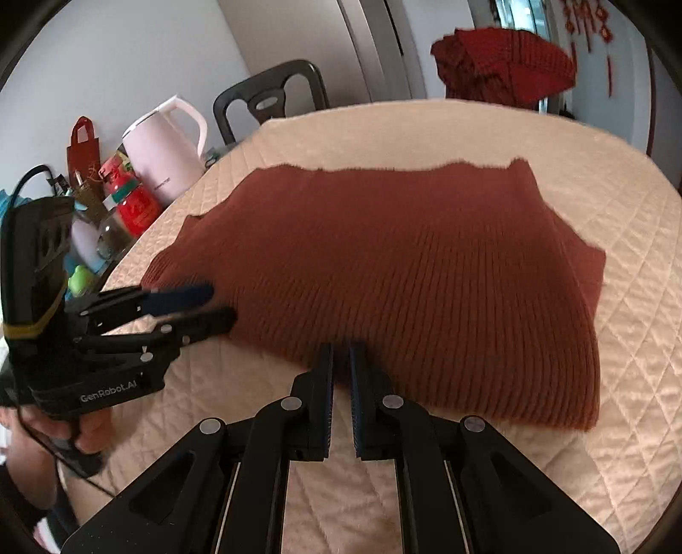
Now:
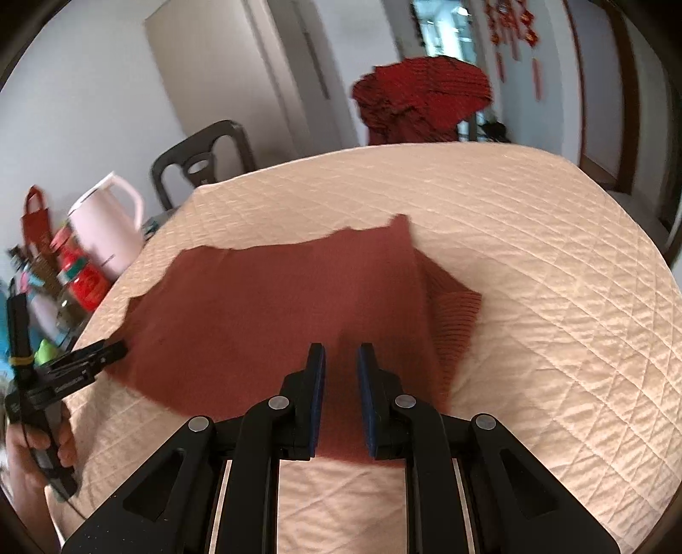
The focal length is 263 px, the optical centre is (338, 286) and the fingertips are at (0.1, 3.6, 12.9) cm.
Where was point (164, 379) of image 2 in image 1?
[229, 304]
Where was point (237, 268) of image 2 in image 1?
[327, 190]
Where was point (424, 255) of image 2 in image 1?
[546, 204]
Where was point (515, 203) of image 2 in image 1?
[612, 183]
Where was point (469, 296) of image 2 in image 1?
[594, 252]
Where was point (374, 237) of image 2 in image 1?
[494, 176]
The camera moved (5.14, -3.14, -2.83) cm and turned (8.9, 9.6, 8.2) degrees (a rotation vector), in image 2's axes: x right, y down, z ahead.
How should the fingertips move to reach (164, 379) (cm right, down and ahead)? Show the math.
Same point in image 1: (229, 304)
Lens distortion: too large to triangulate
Estimated depth ≈ 18.0 cm
Right of the camera ≈ -15.1 cm
Down from the camera ≈ 8.1 cm
Offset = (right, down, depth) − fingertips = (-15.1, 8.1, 18.0) − (0.1, 3.6, 12.9) = (-15.2, 4.5, 5.1) cm
Between the fingers? no
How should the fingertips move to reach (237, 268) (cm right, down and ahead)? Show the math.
Same point in image 1: (327, 190)
Lens distortion: too large to triangulate
Estimated depth ≈ 26.4 cm
Right of the camera ≈ -10.7 cm
Down from the camera ≈ -1.9 cm
Offset = (right, down, depth) − fingertips = (-10.7, -1.9, 26.4) − (0.1, 3.6, 12.9) = (-10.8, -5.5, 13.5) cm
Between the fingers? no
